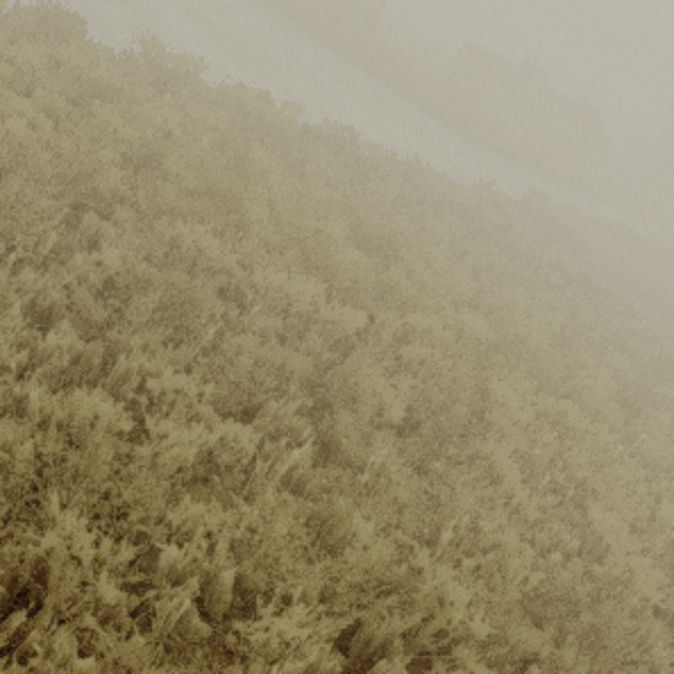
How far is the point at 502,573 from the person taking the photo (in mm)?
5214

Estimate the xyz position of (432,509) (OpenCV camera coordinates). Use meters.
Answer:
(0.77, 1.33, 5.63)

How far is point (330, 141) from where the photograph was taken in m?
12.2

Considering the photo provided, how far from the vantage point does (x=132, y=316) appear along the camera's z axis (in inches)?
224

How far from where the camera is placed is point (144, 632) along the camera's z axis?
4.10 m

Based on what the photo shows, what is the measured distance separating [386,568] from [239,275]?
11.5 feet

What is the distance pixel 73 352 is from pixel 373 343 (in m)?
3.29

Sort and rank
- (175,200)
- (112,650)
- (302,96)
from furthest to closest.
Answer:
(302,96)
(175,200)
(112,650)

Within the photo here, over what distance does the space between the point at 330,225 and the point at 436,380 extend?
8.74 ft

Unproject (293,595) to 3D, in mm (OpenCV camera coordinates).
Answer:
(-228, 1505, 4345)

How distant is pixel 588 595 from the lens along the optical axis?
585cm

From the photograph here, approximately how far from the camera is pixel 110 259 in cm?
620

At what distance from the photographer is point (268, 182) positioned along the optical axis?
10.1 metres

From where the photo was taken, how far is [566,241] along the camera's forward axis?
1629 centimetres

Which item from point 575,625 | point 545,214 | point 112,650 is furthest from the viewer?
point 545,214

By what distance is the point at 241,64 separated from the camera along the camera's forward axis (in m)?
17.0

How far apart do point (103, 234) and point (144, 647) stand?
14.1 ft

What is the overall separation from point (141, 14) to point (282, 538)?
14540 millimetres

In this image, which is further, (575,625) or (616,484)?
(616,484)

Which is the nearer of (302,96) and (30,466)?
(30,466)

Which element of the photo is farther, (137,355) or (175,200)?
(175,200)

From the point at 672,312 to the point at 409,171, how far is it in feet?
23.4
